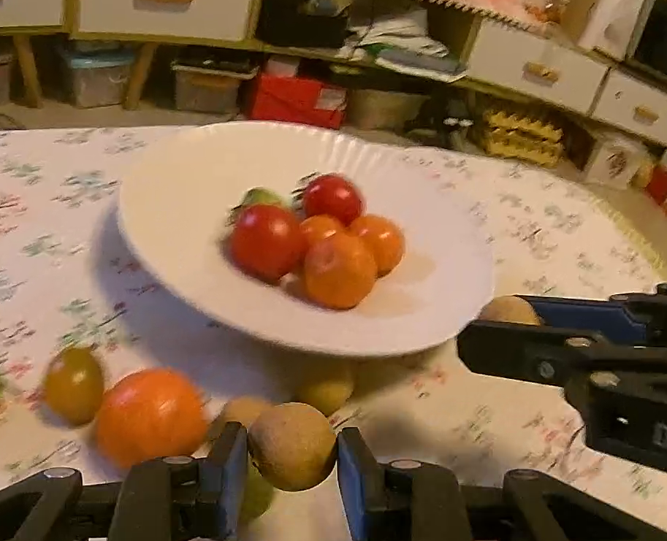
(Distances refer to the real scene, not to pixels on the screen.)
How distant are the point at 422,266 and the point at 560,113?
1442 millimetres

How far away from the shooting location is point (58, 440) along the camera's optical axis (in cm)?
19.4

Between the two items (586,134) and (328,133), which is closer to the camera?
(328,133)

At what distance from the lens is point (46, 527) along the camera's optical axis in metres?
0.067

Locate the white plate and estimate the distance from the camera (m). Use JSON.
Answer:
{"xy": [176, 282], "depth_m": 0.231}

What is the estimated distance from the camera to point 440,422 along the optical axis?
0.254 m

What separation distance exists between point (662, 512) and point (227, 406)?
0.781 feet

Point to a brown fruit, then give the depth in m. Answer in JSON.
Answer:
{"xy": [293, 446], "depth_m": 0.140}

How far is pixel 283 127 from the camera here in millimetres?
369

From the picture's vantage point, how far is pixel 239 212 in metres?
0.308

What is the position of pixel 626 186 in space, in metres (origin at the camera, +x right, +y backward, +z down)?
(1.000, -1.654, -0.300)

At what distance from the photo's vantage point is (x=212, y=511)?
0.096 metres

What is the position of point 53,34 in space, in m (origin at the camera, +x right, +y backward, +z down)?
(-0.597, -1.001, -0.532)

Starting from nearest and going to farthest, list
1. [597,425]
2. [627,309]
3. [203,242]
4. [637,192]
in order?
[597,425]
[627,309]
[203,242]
[637,192]

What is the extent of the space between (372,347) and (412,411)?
0.050 metres

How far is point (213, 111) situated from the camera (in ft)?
3.999

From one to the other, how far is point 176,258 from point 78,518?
184 millimetres

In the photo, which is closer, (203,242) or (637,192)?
(203,242)

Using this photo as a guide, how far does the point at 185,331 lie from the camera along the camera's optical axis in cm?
25.6
